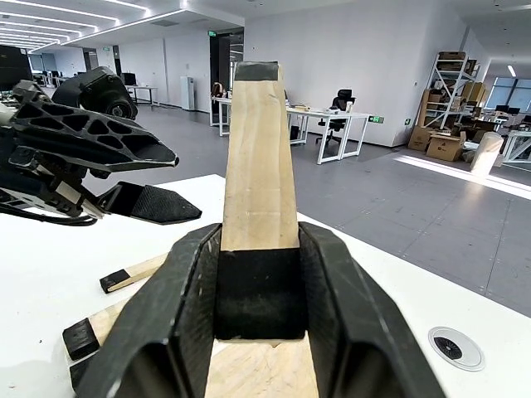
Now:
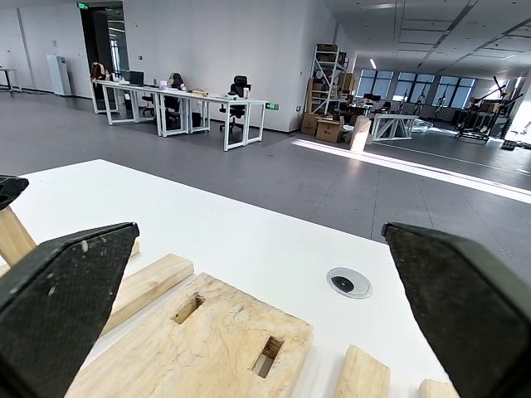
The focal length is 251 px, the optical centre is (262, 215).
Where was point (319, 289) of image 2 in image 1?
hidden
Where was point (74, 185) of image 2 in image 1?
[196, 196]
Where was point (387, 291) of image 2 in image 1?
[505, 369]
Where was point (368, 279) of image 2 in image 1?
[482, 349]
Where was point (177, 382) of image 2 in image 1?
out of view
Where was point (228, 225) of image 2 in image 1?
hidden
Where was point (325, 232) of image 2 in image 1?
[431, 280]
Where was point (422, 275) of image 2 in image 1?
on the gripper
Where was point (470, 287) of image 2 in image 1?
on the gripper
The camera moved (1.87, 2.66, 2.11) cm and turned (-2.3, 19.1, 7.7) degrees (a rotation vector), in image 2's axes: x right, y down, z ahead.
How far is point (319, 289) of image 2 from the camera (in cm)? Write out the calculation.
Same point in image 1: hidden, so can't triangulate
Depth ≈ 31.7 cm
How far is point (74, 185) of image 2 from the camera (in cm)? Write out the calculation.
Same point in image 1: (196, 196)
Lens distortion: small
Corrected for the turn = (196, 196) rotated by (2.3, -19.1, -7.7) degrees = (90, 199)
Shift in x = 90 - 74 = 16 px
Pixels from centre = 90 - 262 = -172 px
Depth = (focal length * move right - pixels from centre * move ahead) / shift = (251 * 1.87 - (-172) * 2.11) / 16 = (469.37 - (-362.92)) / 16 = 832.29 / 16 = 52.0 cm
